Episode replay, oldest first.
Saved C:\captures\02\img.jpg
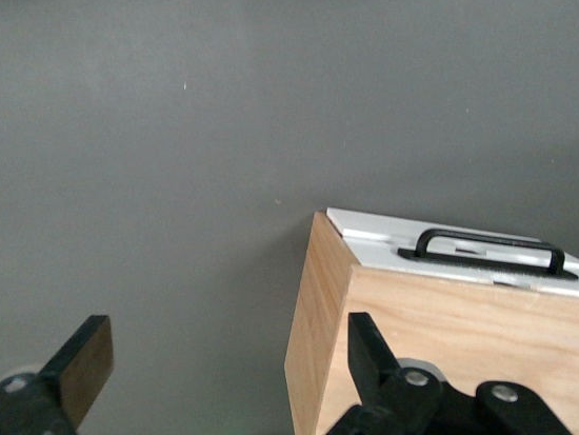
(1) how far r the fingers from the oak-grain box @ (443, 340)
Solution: ~32.4 centimeters.
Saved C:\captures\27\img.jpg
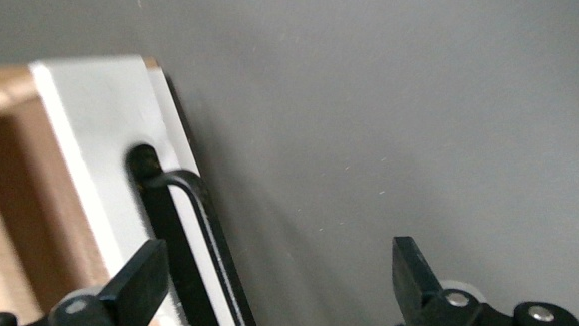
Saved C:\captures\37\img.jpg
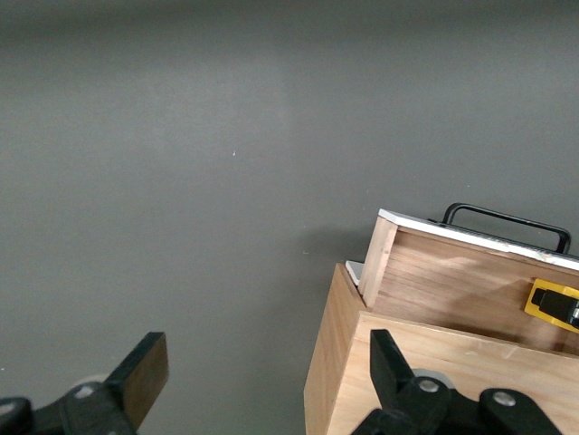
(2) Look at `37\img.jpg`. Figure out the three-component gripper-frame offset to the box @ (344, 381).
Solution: 7.2 centimeters to the right, 15.1 centimeters down, 24.2 centimeters forward.
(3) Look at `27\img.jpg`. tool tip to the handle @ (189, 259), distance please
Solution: ~8.1 centimeters.
